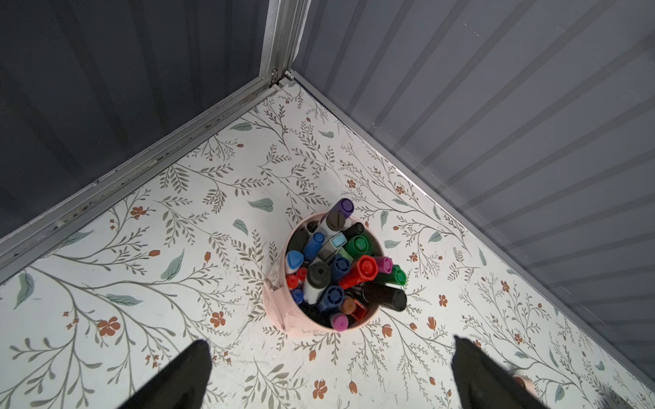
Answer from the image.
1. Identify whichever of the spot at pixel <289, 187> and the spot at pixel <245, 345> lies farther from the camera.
spot at pixel <289, 187>
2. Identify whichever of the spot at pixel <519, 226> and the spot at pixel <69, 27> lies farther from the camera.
spot at pixel <519, 226>
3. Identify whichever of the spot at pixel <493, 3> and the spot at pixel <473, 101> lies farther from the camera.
spot at pixel <473, 101>
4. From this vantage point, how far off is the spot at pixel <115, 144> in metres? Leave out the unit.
0.310
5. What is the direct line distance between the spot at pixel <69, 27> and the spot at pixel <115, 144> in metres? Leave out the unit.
0.136
